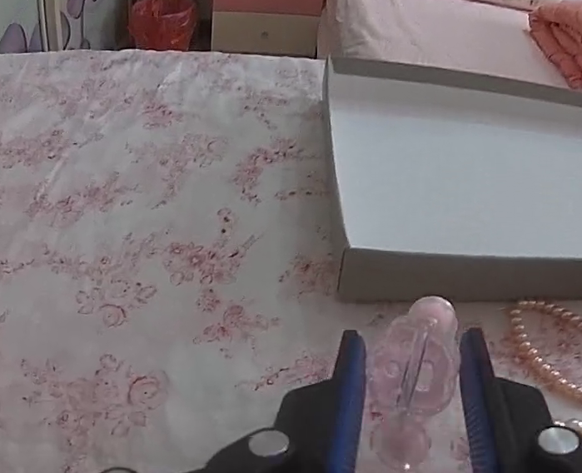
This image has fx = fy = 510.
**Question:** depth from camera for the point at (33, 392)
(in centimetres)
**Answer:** 19.8 centimetres

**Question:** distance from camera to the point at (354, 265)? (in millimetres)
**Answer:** 228 millimetres

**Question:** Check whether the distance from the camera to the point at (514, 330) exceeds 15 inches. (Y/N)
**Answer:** N

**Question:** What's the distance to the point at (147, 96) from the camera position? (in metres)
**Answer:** 0.382 metres

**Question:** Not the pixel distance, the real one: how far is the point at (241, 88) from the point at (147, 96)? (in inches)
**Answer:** 3.0 inches

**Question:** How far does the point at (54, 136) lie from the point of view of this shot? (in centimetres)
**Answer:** 33.8 centimetres

